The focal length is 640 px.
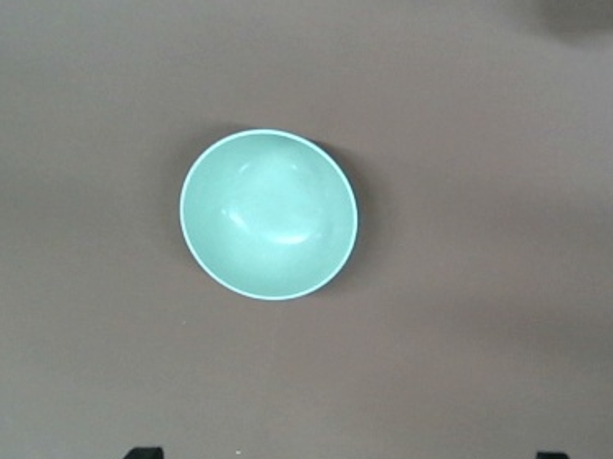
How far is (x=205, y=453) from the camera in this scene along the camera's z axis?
63.5 centimetres

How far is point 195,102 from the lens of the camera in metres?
0.529

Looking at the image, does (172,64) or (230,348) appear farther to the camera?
(230,348)

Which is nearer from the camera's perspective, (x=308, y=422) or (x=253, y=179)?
(x=253, y=179)

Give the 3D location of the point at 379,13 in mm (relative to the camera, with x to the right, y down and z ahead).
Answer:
(57, -166, 487)

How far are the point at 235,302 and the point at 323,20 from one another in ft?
0.835

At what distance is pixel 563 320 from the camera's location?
54.5cm

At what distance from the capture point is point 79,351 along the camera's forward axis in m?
0.616

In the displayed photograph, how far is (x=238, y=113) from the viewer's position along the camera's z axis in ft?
1.731

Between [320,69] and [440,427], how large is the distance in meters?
0.348

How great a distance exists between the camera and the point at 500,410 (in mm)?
581

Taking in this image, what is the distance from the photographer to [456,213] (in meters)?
0.528

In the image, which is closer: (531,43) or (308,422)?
(531,43)

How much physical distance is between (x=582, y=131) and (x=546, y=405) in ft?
0.854

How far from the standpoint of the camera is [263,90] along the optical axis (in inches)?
20.43

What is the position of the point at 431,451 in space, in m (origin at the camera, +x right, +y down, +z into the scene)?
(0.122, 0.217, 0.604)

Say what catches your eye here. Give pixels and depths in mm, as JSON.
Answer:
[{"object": "green bowl", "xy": [269, 217], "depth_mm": 545}]

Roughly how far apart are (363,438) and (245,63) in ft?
1.186
